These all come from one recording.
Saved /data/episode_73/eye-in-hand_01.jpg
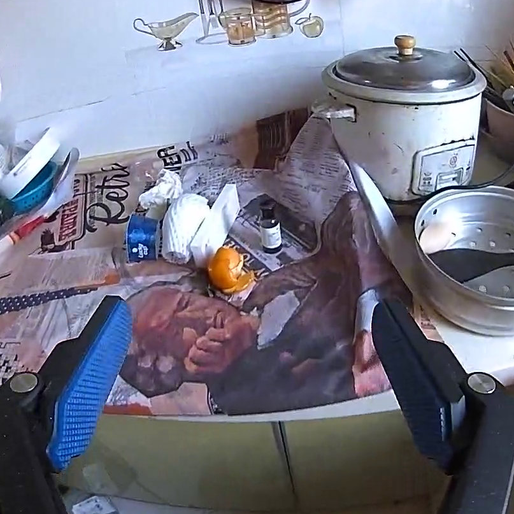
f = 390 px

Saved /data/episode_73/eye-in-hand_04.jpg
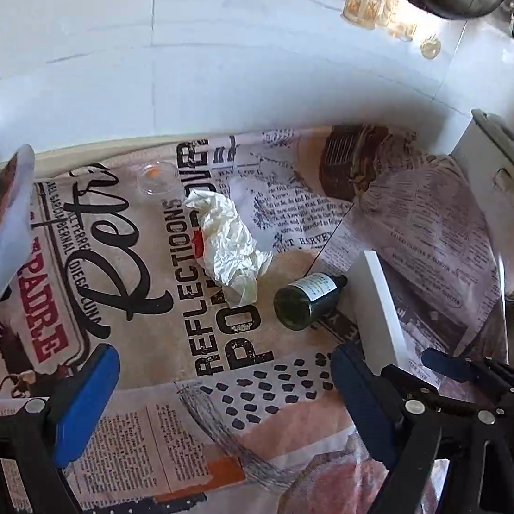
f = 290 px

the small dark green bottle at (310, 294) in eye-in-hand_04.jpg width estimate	1.5 in
